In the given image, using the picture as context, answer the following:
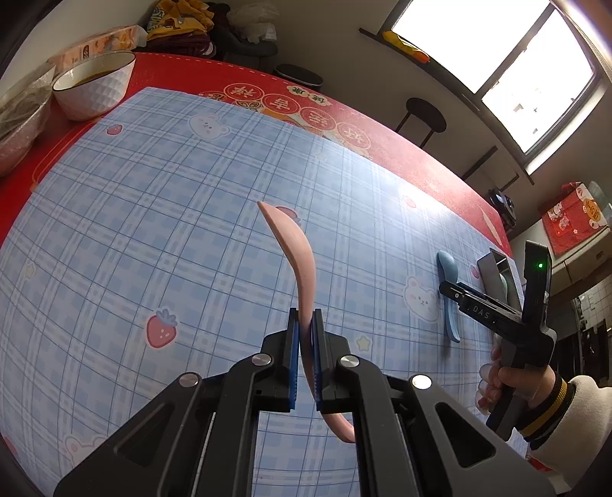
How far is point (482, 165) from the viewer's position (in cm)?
111.0

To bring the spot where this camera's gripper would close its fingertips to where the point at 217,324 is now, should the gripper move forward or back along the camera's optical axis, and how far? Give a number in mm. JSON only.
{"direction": "forward", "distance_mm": 33}

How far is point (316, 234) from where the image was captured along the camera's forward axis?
239 millimetres

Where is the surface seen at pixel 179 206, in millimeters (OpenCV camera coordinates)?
(-115, -44, 194)

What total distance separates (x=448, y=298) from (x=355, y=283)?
148 millimetres

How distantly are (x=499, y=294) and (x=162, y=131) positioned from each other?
1.864ft

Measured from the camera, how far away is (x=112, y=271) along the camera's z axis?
144 mm

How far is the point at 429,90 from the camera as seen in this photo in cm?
85.0

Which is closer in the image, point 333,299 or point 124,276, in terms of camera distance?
point 124,276

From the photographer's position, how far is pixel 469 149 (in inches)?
41.48

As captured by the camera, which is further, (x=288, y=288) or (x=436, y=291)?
(x=436, y=291)

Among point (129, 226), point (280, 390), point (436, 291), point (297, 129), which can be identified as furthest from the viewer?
point (297, 129)

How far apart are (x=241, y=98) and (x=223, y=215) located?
0.826 feet

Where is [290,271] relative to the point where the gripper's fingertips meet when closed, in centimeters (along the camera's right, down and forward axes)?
(-1.2, -2.0, 7.8)

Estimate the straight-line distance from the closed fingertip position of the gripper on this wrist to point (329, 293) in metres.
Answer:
0.09

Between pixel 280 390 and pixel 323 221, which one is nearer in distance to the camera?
pixel 280 390

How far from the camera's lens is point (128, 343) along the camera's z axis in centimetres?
12.7

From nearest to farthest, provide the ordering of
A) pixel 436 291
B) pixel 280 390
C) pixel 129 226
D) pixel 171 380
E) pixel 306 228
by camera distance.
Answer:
pixel 280 390
pixel 171 380
pixel 129 226
pixel 306 228
pixel 436 291

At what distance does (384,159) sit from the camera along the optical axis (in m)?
0.38

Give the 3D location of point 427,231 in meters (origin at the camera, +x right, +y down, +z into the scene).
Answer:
(0.190, -0.035, 0.326)

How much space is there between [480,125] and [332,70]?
884 mm

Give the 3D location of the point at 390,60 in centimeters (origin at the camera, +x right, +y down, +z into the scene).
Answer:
(40.9, -92.0, 77.4)

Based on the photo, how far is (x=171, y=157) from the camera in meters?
0.21

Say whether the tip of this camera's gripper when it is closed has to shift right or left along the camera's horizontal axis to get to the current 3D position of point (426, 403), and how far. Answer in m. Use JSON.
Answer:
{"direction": "right", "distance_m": 0.036}

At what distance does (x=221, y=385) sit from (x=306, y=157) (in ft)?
0.95

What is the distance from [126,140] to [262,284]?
0.25m

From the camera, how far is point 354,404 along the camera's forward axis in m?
0.06
